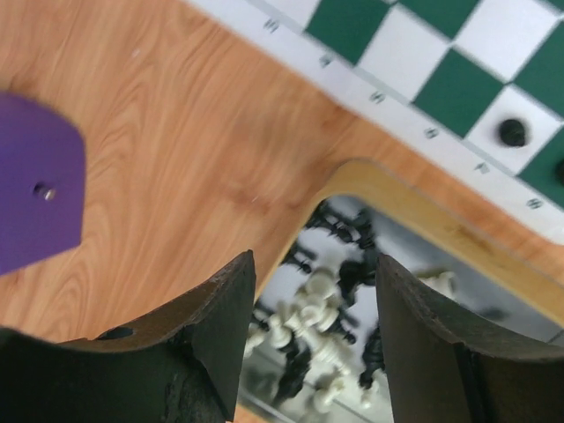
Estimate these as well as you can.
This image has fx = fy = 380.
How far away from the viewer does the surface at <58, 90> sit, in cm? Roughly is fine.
28 centimeters.
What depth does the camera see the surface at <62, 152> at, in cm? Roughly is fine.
28 centimeters.
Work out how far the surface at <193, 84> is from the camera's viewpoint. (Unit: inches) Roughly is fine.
10 inches.
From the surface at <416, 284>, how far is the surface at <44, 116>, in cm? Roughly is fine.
28 centimeters.
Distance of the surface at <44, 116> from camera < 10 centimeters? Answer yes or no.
No.
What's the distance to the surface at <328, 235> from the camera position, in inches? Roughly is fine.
10 inches.
